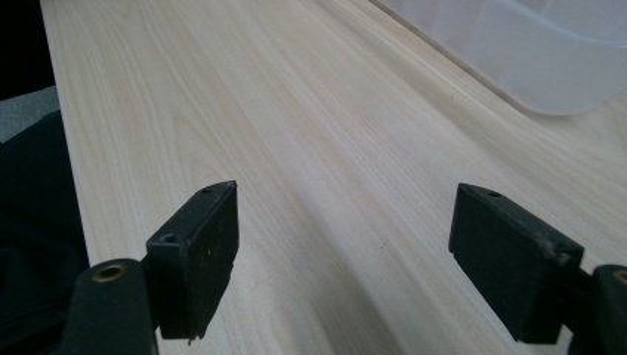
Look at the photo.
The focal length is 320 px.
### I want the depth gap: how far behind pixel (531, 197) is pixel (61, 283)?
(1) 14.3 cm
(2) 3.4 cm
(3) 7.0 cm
3

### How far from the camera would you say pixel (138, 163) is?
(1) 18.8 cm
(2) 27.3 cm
1

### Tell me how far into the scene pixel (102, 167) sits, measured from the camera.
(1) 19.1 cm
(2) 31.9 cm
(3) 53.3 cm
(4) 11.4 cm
1

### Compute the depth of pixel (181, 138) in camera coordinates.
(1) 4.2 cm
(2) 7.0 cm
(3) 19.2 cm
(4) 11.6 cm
3

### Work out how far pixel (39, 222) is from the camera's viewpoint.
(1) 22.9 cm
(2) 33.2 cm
1

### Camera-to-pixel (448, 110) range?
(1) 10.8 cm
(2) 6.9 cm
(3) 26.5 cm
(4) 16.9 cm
4

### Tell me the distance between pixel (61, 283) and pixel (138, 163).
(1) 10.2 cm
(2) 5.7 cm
1

